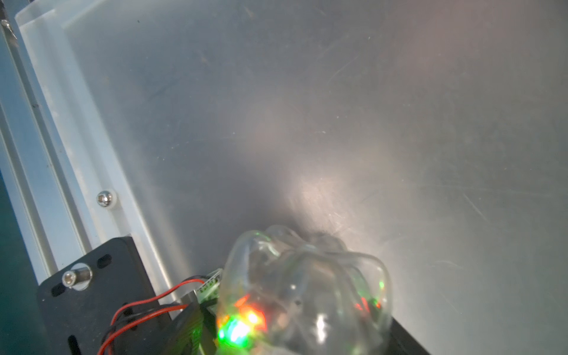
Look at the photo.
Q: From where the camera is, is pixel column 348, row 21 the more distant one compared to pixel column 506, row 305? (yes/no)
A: Yes
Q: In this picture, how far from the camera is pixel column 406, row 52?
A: 120 mm
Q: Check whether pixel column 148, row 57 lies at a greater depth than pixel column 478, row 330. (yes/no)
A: Yes
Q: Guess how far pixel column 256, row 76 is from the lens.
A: 129 mm
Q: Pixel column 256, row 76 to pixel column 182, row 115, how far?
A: 55 mm
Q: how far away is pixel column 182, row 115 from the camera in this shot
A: 132 mm
